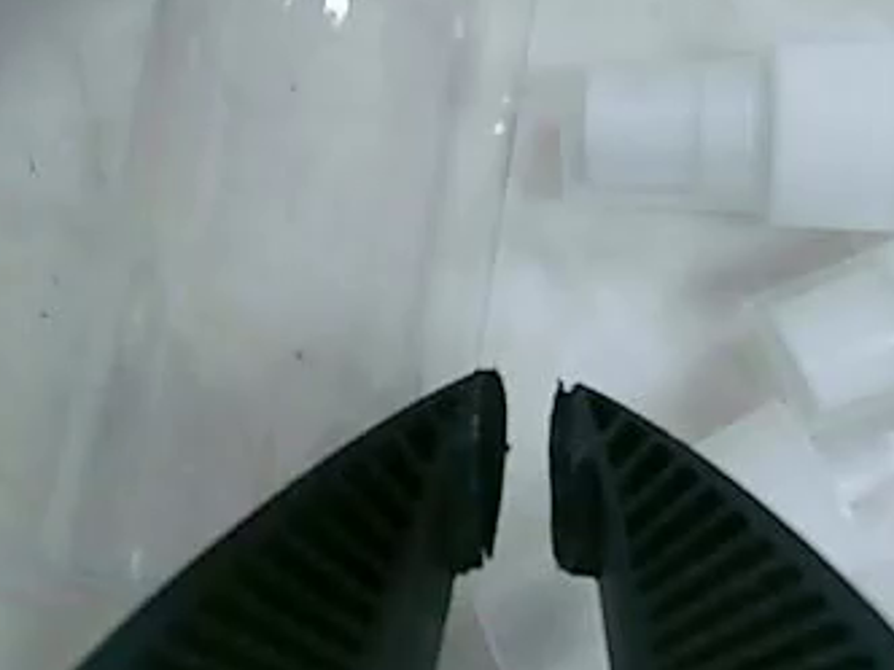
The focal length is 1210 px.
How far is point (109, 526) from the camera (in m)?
0.155
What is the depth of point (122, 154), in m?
0.167
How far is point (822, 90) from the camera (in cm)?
16.6
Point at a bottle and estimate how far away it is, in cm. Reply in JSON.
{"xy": [300, 256], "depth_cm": 16.3}
